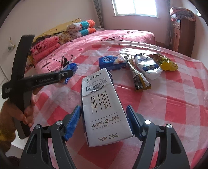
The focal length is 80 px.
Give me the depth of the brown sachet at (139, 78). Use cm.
15.5
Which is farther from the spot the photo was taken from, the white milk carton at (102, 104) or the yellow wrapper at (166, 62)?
yellow wrapper
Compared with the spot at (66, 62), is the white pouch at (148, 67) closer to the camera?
yes
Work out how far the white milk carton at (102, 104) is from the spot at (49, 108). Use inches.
6.4
